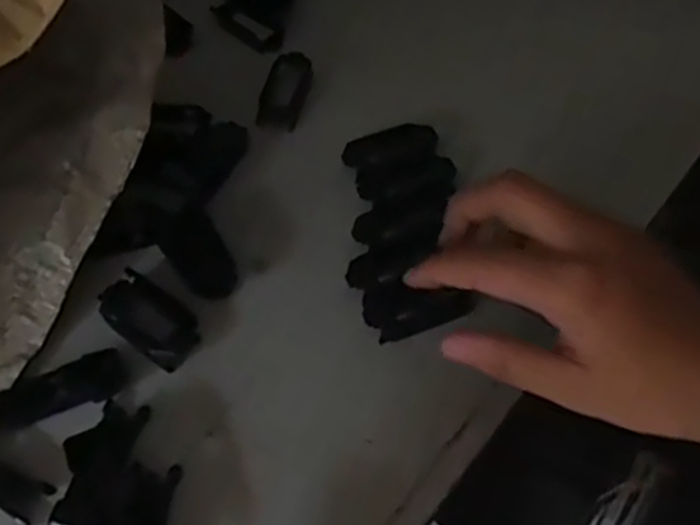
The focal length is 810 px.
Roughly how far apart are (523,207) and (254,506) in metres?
0.165

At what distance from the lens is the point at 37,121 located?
38.7cm

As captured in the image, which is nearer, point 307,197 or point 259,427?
point 259,427

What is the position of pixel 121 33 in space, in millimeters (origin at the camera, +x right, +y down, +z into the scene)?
(-108, -108, 373)

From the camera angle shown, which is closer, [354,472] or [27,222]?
[354,472]

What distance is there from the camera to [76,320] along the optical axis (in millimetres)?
376

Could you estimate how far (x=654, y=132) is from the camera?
47.5cm

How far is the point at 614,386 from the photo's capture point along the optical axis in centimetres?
30.7

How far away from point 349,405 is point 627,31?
0.293m

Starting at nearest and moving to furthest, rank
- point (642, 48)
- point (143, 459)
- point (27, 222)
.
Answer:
point (143, 459), point (27, 222), point (642, 48)

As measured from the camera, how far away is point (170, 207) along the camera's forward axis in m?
0.400

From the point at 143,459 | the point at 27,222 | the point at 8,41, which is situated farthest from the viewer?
the point at 27,222

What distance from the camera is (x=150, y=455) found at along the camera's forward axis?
340 millimetres

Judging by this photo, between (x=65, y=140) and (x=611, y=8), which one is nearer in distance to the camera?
(x=65, y=140)

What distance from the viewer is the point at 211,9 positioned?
0.488m

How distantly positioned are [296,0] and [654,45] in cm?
21.4

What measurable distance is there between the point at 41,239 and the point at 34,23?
13.1 centimetres

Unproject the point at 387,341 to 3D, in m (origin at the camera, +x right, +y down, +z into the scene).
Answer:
(0.017, 0.036, 0.368)

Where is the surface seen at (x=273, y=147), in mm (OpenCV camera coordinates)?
(-41, -62, 431)

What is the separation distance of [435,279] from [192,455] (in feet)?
0.421

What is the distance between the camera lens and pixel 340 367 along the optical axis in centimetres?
36.4

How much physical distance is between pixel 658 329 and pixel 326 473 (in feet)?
0.475

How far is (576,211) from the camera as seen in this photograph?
1.063 ft
